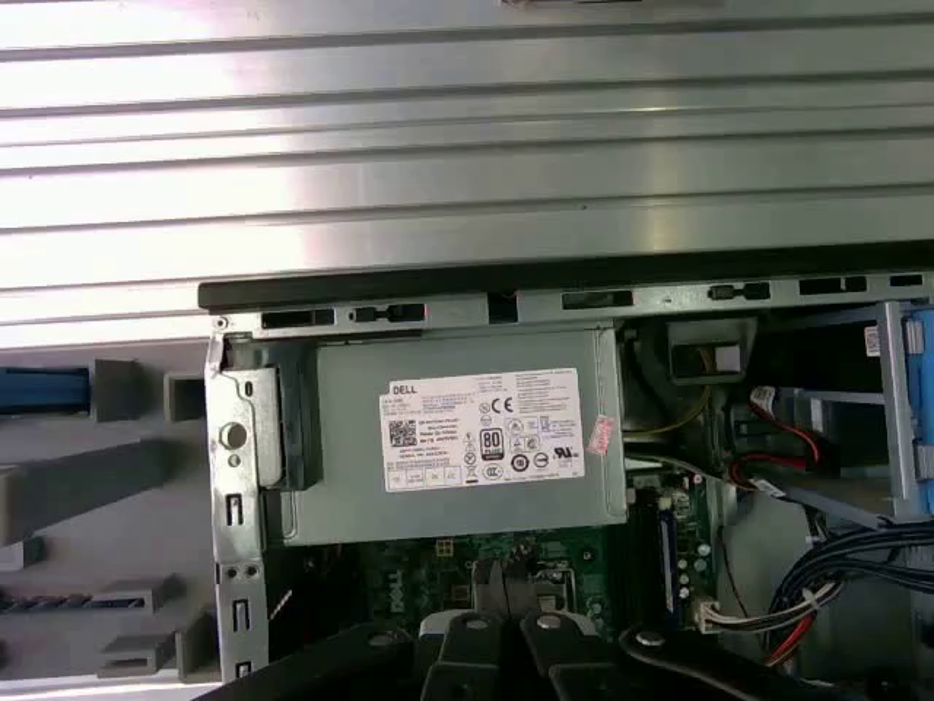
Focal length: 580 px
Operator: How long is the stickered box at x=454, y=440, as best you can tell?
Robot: 0.115 metres
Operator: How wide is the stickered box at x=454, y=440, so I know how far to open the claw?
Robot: 0.078 metres
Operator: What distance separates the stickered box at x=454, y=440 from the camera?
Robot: 0.222 metres
